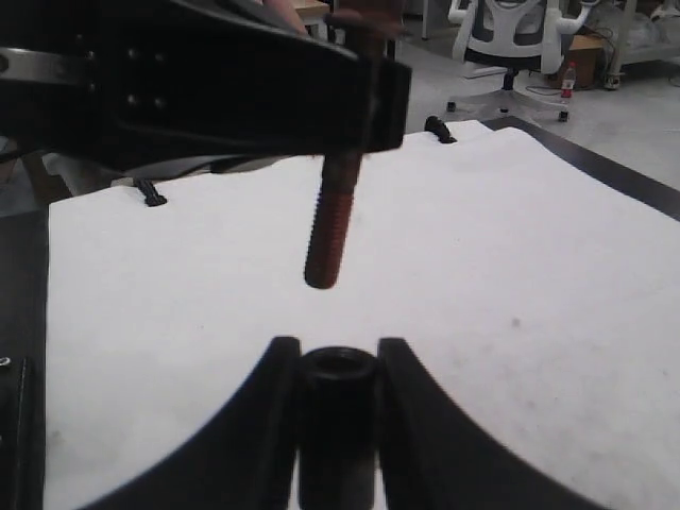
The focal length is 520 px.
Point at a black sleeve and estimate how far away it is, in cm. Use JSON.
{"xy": [337, 417], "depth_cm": 10.3}
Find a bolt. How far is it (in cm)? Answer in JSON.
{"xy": [330, 228], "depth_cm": 13.1}
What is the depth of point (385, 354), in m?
0.11
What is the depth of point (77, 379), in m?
0.38
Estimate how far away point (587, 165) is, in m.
0.65
